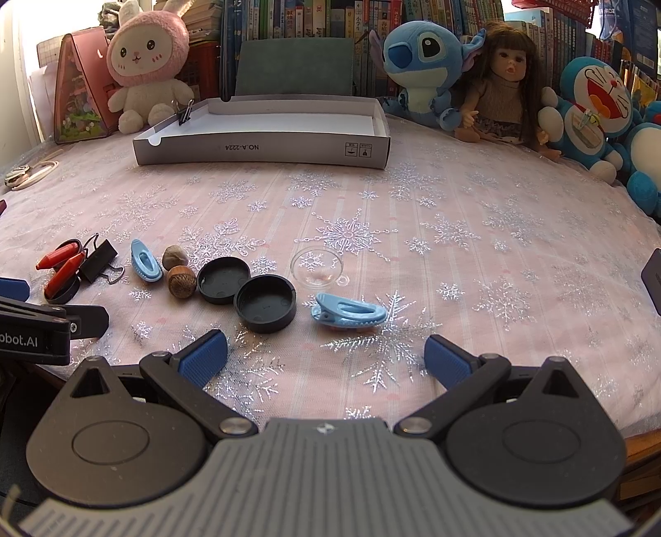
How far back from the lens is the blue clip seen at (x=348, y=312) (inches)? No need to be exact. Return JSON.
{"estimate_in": 6}
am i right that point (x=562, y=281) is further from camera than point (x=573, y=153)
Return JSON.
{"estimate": false}
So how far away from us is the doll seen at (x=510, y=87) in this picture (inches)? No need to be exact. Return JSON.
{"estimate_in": 15}
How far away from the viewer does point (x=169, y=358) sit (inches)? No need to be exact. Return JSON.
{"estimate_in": 3}
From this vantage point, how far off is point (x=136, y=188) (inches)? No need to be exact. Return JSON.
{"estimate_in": 11}
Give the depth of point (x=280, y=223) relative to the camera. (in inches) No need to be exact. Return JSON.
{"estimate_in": 9}
